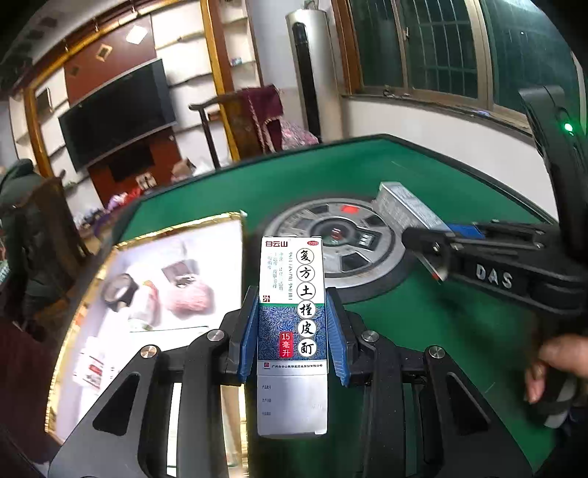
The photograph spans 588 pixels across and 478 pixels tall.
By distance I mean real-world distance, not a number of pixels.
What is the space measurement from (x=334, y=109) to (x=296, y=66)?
519 mm

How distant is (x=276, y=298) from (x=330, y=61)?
208.6 centimetres

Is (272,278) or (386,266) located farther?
(386,266)

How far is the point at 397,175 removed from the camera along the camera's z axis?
0.42 m

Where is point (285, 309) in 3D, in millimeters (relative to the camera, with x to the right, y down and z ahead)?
(-3, 33, 106)

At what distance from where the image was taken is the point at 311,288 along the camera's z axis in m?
0.11

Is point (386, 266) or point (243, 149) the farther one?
point (243, 149)

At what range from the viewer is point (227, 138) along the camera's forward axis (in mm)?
1963

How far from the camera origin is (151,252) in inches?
11.77

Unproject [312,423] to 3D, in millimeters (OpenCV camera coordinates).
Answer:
(9, 80, 76)

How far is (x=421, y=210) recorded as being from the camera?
6.28 inches

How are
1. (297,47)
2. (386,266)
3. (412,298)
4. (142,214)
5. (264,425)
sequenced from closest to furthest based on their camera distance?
(264,425)
(412,298)
(386,266)
(142,214)
(297,47)

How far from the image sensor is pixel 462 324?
0.519ft

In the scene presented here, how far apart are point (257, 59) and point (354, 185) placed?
1906 mm

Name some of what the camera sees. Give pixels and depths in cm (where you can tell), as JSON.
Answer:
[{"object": "medicine carton", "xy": [291, 294], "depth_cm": 11.0}, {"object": "green desk", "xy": [422, 324], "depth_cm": 17.2}, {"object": "gold-rimmed tray", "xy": [88, 294]}]

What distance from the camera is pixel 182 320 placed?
8.34 inches

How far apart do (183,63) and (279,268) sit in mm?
2303

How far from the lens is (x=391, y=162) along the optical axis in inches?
19.15
